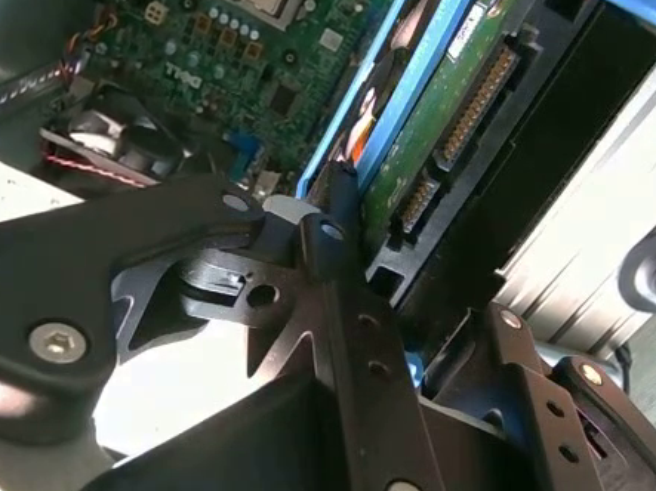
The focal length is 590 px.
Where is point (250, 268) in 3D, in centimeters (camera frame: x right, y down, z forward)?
(-1.5, 0.5, 11.6)

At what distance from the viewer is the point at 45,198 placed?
29.2cm

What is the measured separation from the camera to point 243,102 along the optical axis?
421 mm

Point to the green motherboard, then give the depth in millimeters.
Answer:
(242, 2), 386 millimeters

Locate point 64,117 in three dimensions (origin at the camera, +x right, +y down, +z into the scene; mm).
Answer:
(-139, -68, 314)

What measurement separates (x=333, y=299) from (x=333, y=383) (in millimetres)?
18

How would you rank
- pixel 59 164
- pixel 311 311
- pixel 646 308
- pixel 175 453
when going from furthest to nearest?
pixel 646 308 > pixel 59 164 > pixel 311 311 > pixel 175 453

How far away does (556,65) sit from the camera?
10.4 centimetres

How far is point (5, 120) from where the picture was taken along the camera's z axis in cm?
33.4

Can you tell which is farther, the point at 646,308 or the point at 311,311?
the point at 646,308

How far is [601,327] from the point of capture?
0.52m

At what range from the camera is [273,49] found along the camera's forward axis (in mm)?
403

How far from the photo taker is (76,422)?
2.69 inches

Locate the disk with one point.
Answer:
[452, 122]

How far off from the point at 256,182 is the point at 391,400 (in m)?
0.35

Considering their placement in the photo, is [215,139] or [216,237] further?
[215,139]

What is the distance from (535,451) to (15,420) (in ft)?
0.22

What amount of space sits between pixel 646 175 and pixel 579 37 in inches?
16.06

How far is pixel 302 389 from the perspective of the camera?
8.3cm
